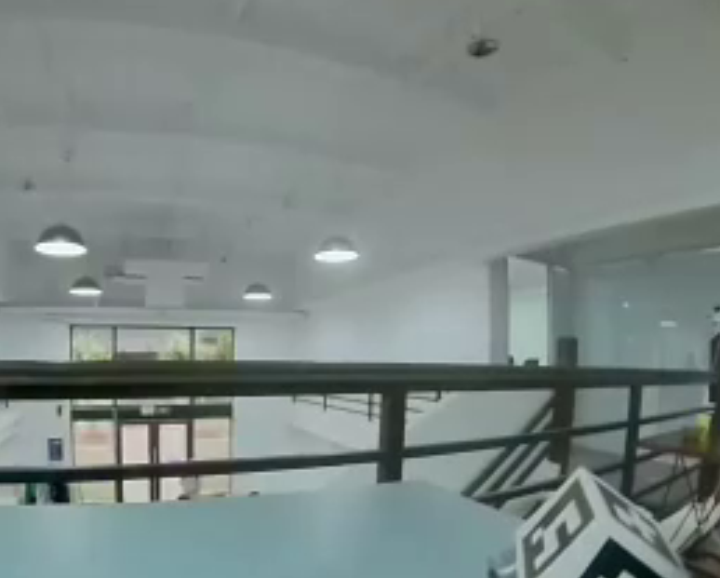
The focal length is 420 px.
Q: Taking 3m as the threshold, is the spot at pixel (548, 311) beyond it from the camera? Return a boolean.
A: true
